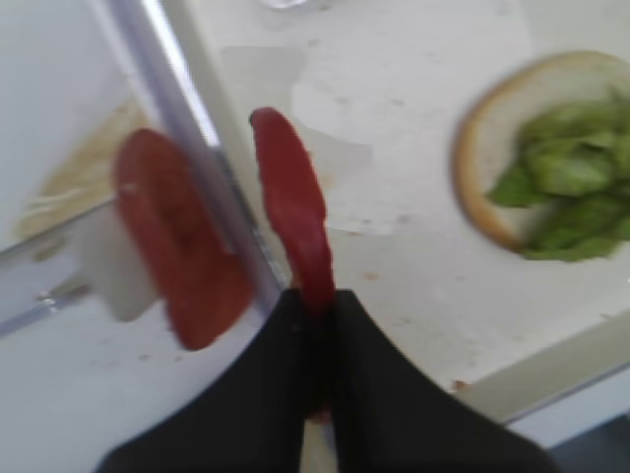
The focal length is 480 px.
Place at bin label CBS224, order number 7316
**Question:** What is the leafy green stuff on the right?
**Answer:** It looks like lettuce.

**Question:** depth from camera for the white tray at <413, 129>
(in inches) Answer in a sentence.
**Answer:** The depth is 8.3 inches.

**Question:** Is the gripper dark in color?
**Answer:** Yes, it is.

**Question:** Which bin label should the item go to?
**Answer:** CBS224

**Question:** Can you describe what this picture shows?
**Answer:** A dark gripper holds a thin red piece over white trays, with more red pieces on one side and a round bun topped with green leaves on the other.

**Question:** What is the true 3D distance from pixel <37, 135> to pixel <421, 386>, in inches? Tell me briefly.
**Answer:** Roughly 7.4 inches in a straight line.

